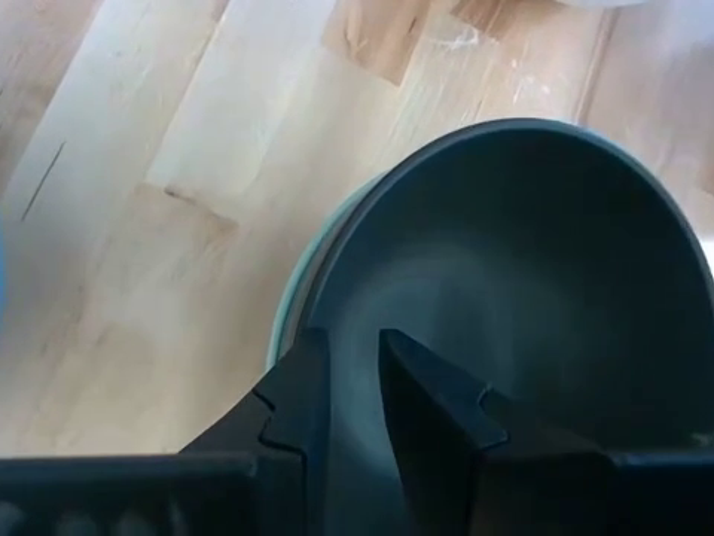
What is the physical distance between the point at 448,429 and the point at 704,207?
28.9 cm

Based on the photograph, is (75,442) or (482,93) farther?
(482,93)

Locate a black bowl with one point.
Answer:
(545, 283)

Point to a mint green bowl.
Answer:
(280, 331)

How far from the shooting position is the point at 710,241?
0.287 metres

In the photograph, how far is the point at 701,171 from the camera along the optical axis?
0.946 ft

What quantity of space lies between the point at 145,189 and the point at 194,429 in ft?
0.333

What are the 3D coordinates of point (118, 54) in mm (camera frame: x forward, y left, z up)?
(195, 100, 90)

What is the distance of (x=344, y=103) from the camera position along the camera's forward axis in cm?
22.5

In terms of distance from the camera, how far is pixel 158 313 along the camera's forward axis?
0.636ft

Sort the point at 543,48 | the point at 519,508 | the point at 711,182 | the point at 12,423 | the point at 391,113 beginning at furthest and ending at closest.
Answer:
the point at 711,182 > the point at 543,48 > the point at 391,113 > the point at 12,423 > the point at 519,508

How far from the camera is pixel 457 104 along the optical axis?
243 mm

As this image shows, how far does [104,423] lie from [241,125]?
0.136m

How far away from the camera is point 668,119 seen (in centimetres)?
28.4

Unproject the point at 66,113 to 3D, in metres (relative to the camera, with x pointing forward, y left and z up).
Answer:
(0.187, 0.119, 0.063)

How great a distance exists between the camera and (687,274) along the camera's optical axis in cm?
16.0

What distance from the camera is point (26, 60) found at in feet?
0.604

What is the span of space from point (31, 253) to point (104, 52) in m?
0.088

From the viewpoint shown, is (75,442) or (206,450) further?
(75,442)
